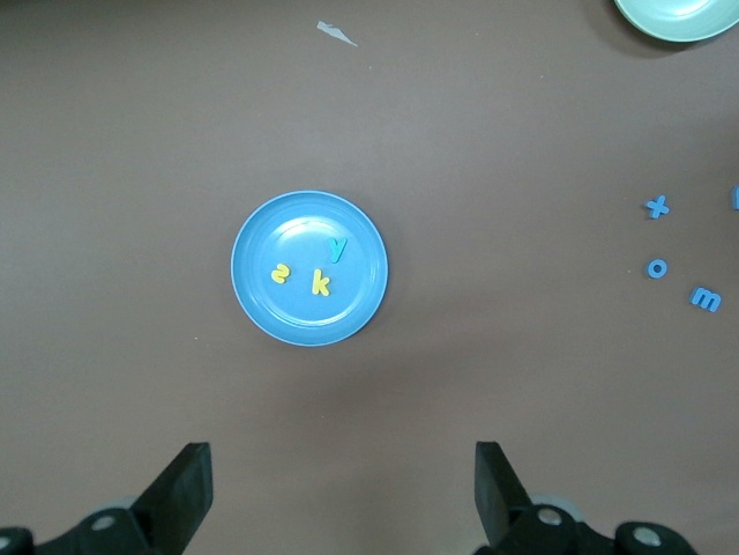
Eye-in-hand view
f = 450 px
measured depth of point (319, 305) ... 586 millimeters
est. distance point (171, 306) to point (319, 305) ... 198 millimeters
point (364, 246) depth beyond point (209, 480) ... 424 millimeters
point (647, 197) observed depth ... 578 millimeters
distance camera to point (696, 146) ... 570 millimeters
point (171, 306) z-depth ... 594 millimeters
